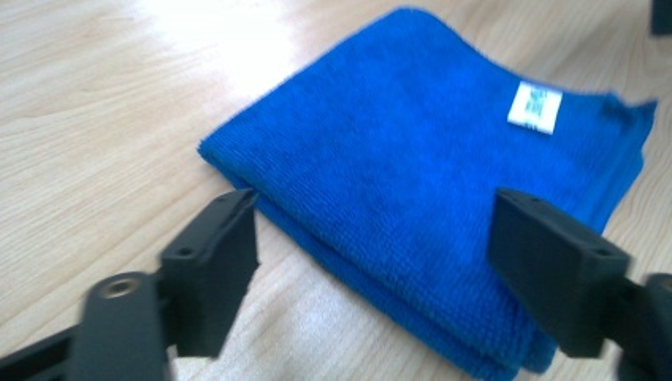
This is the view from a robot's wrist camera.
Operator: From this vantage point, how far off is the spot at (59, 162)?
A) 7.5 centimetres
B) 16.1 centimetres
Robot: B
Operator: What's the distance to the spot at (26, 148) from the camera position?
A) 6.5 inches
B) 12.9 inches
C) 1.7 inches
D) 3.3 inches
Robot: A
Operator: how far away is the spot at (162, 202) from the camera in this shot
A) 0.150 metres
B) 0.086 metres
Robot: A
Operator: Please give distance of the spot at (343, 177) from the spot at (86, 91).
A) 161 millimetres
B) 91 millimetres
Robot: A
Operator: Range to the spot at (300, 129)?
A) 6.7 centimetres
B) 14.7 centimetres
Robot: B
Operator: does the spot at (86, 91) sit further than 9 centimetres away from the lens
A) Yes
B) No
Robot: A
